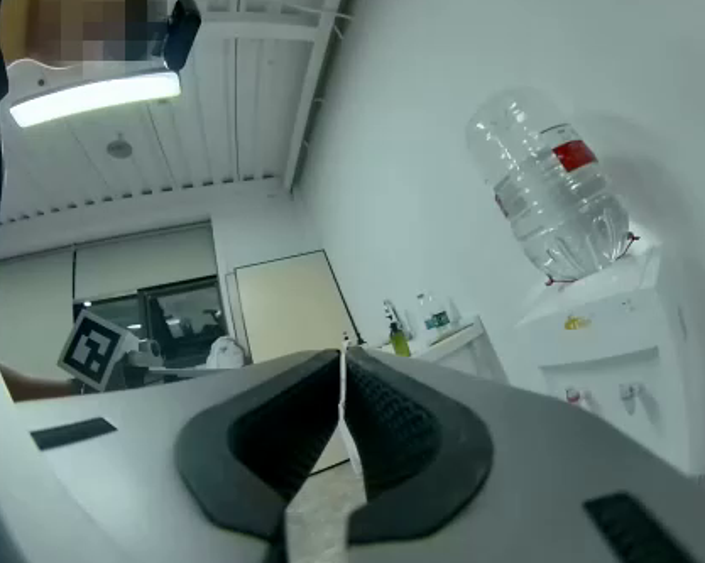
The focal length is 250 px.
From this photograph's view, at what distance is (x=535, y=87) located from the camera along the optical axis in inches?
21.14

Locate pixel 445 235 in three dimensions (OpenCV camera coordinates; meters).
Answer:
(0.416, -0.193, 1.093)

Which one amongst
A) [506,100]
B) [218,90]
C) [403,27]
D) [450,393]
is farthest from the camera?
[218,90]

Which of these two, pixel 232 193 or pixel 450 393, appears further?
pixel 232 193

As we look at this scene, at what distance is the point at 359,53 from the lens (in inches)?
47.48

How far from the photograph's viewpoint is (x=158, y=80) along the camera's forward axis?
1004mm

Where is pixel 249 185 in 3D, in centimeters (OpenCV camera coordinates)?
(-130.9, -117.4, 289.9)

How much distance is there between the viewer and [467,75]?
2.341 ft

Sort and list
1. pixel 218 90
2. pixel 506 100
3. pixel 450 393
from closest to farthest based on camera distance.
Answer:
pixel 450 393, pixel 506 100, pixel 218 90

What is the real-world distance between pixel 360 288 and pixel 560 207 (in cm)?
165.4

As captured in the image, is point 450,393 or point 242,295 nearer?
point 450,393

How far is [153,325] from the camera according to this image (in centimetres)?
247.1

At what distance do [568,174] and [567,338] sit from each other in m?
0.309

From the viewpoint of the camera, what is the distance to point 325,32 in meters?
1.228

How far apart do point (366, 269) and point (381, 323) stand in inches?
15.69

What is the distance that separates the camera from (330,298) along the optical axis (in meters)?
2.404

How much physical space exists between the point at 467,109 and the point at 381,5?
909mm

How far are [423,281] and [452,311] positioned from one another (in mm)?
225

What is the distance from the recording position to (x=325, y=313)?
233.2 centimetres

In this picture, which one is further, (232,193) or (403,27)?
(232,193)

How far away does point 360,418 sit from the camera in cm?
10.3

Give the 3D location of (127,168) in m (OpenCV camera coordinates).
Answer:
(-2.468, -1.098, 2.023)

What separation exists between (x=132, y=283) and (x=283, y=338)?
6.498 ft
